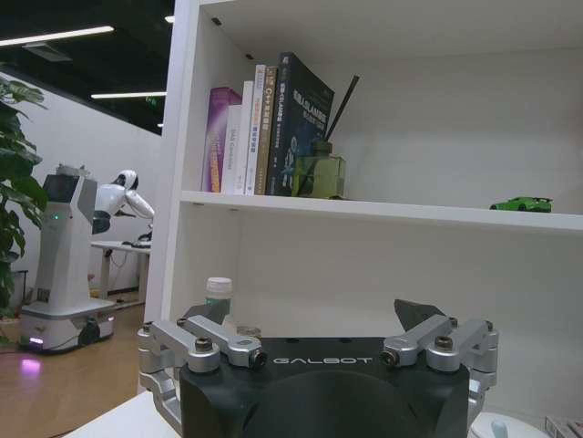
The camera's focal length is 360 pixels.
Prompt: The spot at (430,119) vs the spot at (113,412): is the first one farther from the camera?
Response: Yes

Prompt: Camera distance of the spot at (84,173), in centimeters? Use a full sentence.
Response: The spot at (84,173) sits 262.0 centimetres from the camera.

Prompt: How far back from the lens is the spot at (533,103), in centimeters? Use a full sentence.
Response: Along the camera's viewing axis, the spot at (533,103) is 66.2 centimetres out.

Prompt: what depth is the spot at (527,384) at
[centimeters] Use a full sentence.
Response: The camera is separated from the spot at (527,384) by 64.7 centimetres.

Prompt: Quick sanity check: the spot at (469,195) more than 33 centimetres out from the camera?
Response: Yes

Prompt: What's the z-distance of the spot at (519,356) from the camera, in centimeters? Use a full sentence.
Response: As far as I can tell, the spot at (519,356) is 65.3 centimetres from the camera.

